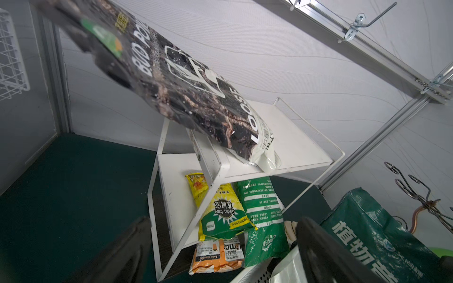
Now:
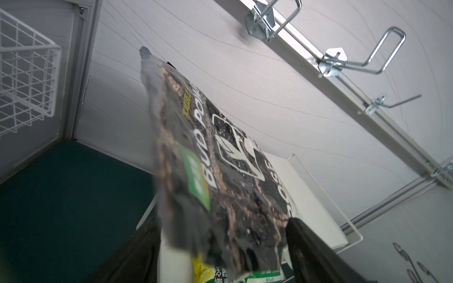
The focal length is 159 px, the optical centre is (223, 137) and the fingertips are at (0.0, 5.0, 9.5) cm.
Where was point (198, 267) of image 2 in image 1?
[195, 192]
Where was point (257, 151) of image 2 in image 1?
[220, 80]
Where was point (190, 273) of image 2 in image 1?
[191, 200]
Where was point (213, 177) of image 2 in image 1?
[150, 72]
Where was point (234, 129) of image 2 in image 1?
[192, 60]
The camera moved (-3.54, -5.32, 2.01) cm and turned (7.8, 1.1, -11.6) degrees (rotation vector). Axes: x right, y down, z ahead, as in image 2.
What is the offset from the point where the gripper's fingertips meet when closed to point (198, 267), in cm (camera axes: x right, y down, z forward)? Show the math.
Match in image 1: (195, 192)
Lens distortion: small, but non-square pixels can throw off triangulation
Estimated depth: about 26.0 cm
Right of the camera: about -4.2 cm
Down from the camera: about 20.0 cm
Offset = (right, down, depth) - fingertips = (-4.2, 20.0, 26.0) - (0.0, 5.0, 9.5) = (-4.2, 15.0, 16.5) cm
Between the fingers? no
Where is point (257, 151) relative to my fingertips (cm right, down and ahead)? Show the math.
Match in image 1: (220, 80)
Lens distortion: small, but non-square pixels can throw off triangulation
Estimated depth: about 17.3 cm
Right of the camera = (x - centre x) * depth / focal length = (257 - 223) * 17.3 / 159 = 3.7 cm
Down from the camera = (y - centre y) * depth / focal length = (151 - 137) * 17.3 / 159 = 1.5 cm
Offset = (right, down, depth) - fingertips = (3.7, 1.5, 17.3) - (0.0, 5.0, 9.5) = (3.7, -3.5, 7.8) cm
Between the fingers? no
